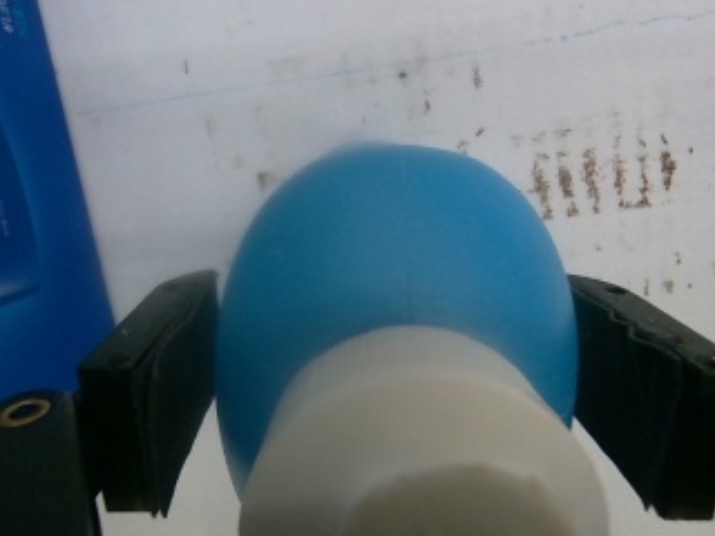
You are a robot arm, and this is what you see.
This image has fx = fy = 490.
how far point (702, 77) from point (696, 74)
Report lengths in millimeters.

3 mm

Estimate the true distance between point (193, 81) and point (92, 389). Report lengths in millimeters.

177 mm

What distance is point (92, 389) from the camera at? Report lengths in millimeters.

67 mm

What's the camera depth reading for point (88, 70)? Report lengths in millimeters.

207 mm

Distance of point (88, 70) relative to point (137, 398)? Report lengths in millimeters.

196 mm

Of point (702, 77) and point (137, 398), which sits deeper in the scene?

Point (702, 77)

